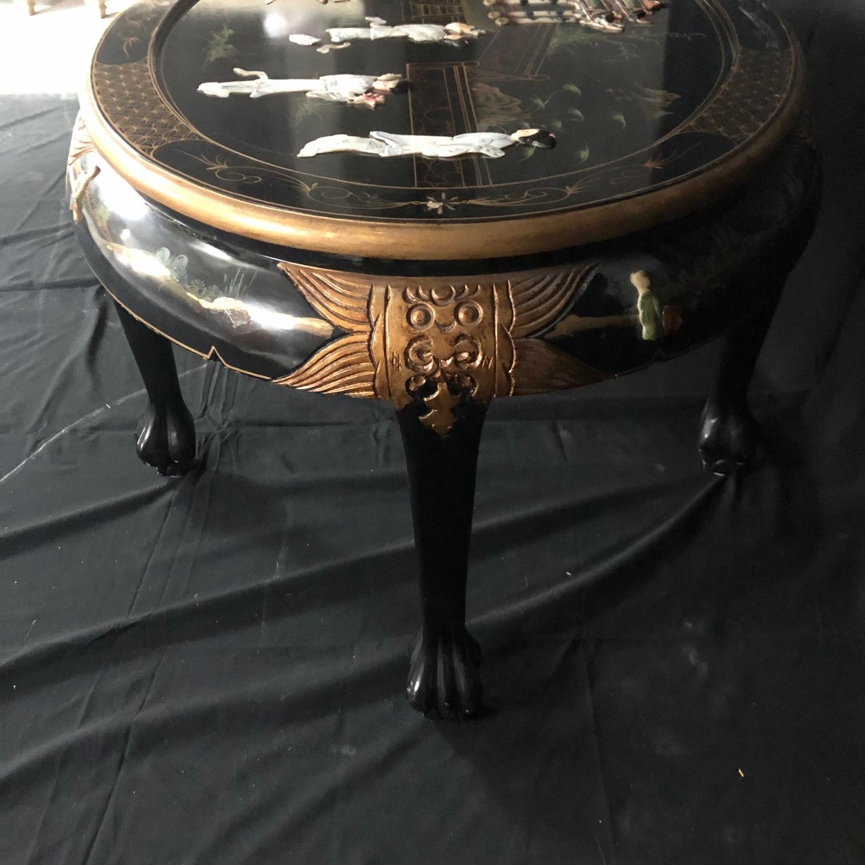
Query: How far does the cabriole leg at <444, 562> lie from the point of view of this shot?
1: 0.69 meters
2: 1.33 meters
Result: 2
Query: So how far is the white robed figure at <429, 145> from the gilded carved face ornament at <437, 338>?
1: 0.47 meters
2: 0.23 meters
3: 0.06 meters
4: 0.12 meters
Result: 2
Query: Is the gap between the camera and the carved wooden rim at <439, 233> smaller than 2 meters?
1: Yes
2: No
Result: 1
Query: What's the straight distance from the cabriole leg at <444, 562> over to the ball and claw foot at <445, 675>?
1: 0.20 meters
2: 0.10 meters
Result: 1
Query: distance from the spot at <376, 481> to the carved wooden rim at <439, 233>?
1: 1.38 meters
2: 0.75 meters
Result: 2
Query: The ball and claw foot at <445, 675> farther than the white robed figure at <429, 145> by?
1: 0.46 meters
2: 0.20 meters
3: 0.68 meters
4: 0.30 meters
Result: 2
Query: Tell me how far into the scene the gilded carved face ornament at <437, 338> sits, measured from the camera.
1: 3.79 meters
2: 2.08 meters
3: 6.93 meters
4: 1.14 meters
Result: 4
